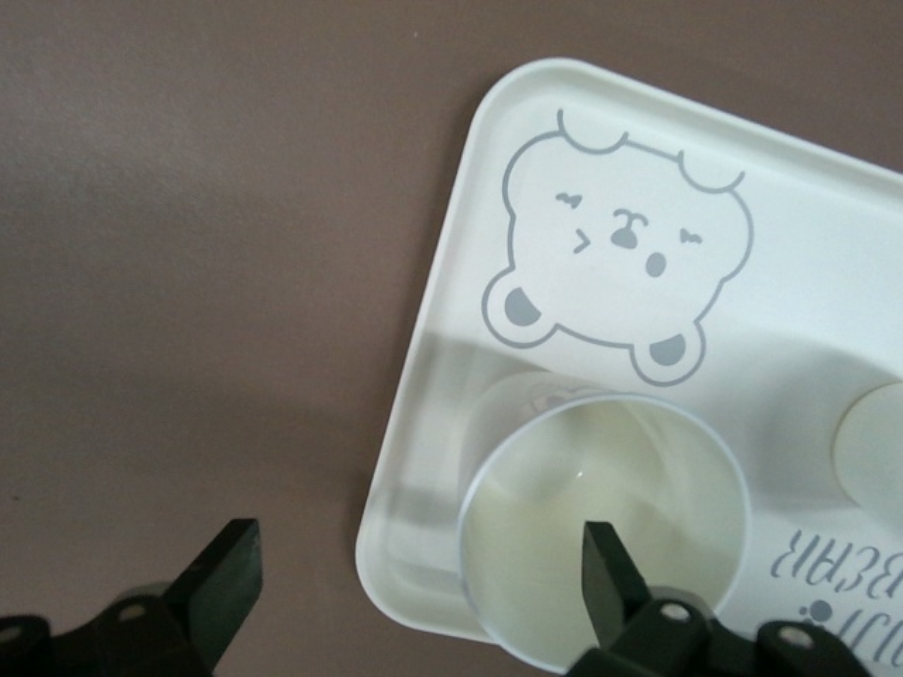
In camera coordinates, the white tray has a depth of 21.1 centimetres.
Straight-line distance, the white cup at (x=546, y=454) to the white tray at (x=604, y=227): 9.2 centimetres.
